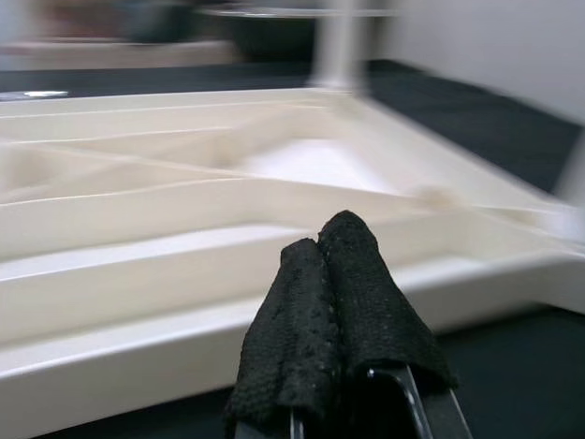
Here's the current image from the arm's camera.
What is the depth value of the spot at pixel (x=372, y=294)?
2.5 inches.
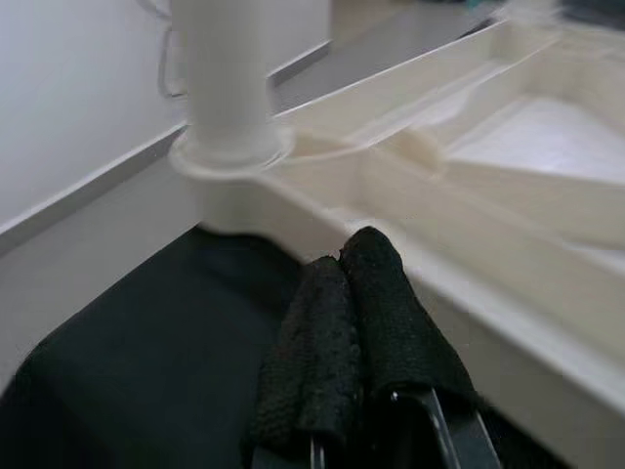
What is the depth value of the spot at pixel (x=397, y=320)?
2.5 inches.
